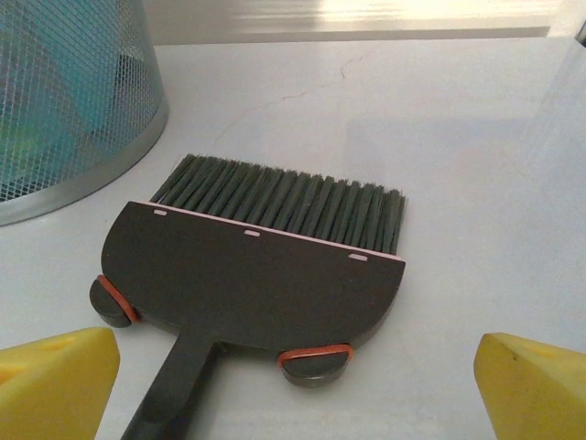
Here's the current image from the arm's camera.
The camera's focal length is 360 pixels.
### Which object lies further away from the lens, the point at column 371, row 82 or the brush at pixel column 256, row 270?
The point at column 371, row 82

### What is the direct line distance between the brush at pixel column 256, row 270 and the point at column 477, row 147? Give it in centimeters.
19.1 cm

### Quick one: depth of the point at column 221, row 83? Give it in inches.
13.2 in

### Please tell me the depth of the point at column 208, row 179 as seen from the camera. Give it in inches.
8.8 in

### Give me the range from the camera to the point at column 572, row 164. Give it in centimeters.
24.1 cm

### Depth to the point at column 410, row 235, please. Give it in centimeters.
20.4 cm

